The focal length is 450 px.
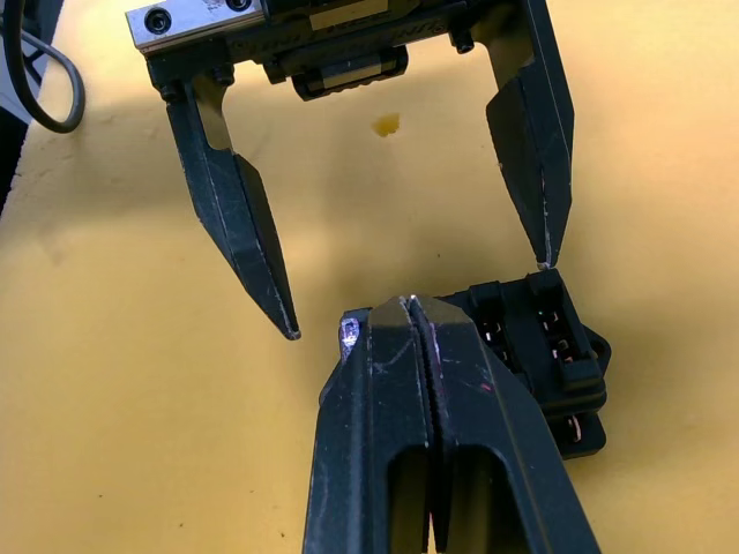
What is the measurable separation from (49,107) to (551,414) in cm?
28.7

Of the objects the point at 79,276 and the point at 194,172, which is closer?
the point at 194,172

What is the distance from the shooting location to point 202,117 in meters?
0.121

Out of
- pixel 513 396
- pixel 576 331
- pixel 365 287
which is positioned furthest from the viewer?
pixel 365 287

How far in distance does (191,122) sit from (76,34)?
8.95 inches

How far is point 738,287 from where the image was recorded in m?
0.132

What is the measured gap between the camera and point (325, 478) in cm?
5.7

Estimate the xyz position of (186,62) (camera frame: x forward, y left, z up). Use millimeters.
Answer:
(119, 48, 55)

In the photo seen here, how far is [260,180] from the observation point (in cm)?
13.2

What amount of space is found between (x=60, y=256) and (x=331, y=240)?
121mm

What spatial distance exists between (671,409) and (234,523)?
4.89 inches

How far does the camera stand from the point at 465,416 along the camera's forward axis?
6.1 centimetres

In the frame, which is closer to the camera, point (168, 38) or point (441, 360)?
point (441, 360)

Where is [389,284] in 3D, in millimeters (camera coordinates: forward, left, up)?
(153, -7, -4)

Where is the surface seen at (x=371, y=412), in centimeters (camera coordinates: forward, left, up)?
(6.2, 0.0, -1.9)

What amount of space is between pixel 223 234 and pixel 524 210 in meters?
0.082

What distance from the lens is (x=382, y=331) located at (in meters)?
0.076

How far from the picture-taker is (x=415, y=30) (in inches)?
5.23

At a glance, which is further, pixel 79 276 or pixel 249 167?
pixel 79 276

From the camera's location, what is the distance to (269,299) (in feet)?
0.388

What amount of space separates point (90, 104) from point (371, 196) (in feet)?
0.579

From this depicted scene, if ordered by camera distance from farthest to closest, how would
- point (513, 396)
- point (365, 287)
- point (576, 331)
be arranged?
point (365, 287)
point (576, 331)
point (513, 396)

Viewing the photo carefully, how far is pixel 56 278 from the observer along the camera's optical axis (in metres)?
0.186
